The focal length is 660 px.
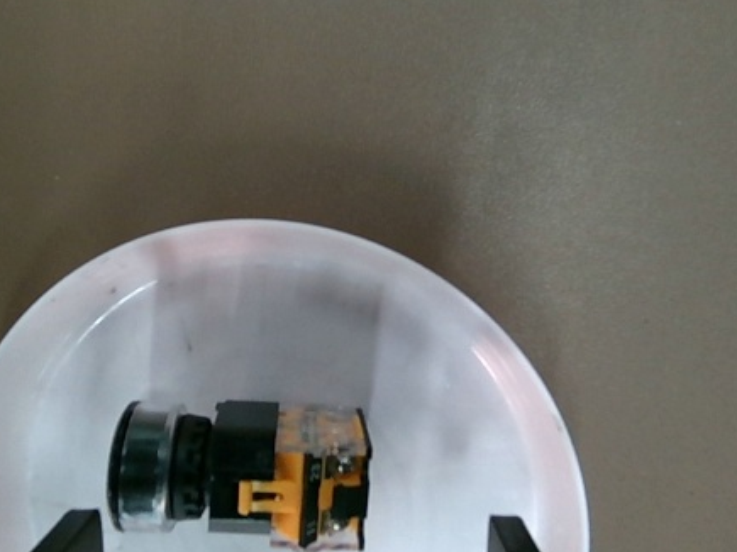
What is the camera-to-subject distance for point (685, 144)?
18.3 centimetres

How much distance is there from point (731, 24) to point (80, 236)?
0.192 meters

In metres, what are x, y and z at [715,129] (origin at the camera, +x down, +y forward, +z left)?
(-0.040, 0.182, -0.095)

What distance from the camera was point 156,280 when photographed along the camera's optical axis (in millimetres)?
187

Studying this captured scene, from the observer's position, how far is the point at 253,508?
0.533 ft

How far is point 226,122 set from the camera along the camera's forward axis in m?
0.188

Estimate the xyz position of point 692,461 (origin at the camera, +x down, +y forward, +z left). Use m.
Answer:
(0.055, 0.193, -0.095)

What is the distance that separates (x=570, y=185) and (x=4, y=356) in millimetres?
169

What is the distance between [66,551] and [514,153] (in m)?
0.147

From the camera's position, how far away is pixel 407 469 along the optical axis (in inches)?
7.63

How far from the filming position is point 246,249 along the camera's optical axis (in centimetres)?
18.3

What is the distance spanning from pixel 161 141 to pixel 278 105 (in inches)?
1.42

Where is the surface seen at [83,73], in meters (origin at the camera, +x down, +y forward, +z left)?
(-0.059, 0.189, 0.083)

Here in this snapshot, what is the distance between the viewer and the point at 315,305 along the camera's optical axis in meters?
0.189

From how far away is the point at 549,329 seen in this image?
0.626 feet

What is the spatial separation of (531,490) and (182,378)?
107mm

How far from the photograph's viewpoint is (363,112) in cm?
18.6

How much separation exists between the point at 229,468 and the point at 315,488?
2.2cm
